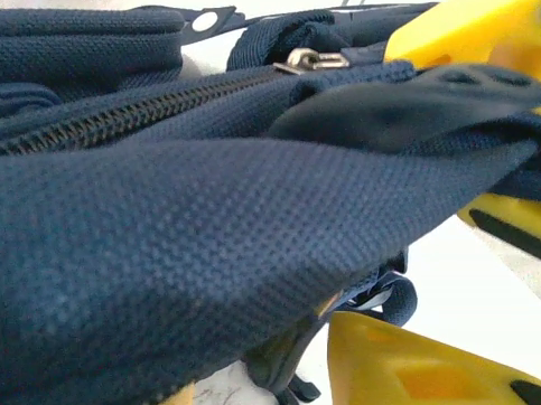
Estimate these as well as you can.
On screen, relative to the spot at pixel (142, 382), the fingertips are higher.
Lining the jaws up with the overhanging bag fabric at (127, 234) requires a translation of 1 cm left and 5 cm up.
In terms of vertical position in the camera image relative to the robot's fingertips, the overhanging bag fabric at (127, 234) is further up.
